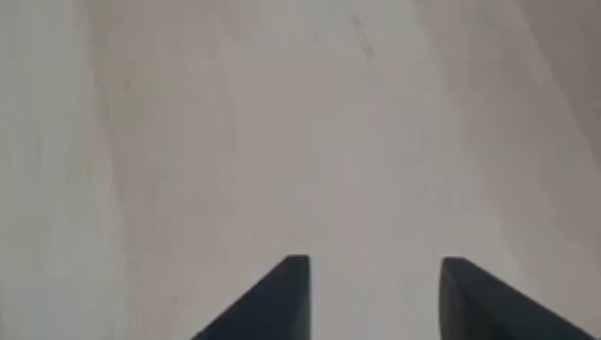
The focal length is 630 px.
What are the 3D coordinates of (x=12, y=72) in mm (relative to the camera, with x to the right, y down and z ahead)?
(-122, -41, 272)

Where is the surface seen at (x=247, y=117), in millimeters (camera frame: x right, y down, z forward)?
(-22, -21, 263)

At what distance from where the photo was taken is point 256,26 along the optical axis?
284mm

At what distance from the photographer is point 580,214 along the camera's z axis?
0.24 meters

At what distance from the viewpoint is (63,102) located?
0.27 meters

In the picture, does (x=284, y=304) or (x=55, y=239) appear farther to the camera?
(x=55, y=239)

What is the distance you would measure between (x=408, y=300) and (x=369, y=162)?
0.06 meters

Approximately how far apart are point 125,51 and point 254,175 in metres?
0.08

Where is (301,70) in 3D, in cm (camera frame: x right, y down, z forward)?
(0.1, -4.2, 27.3)

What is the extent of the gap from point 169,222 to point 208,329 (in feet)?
0.56

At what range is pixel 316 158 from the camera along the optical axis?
25.4 centimetres

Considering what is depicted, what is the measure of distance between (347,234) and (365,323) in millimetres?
35

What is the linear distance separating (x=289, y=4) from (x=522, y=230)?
0.14 m

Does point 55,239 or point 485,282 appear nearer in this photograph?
point 485,282

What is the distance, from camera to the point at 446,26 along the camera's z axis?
284 millimetres

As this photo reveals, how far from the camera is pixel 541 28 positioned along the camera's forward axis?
0.934ft

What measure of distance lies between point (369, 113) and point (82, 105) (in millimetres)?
119

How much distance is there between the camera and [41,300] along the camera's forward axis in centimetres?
22.7

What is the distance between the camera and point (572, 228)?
24.1 centimetres

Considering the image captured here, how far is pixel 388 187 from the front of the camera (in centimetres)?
24.9
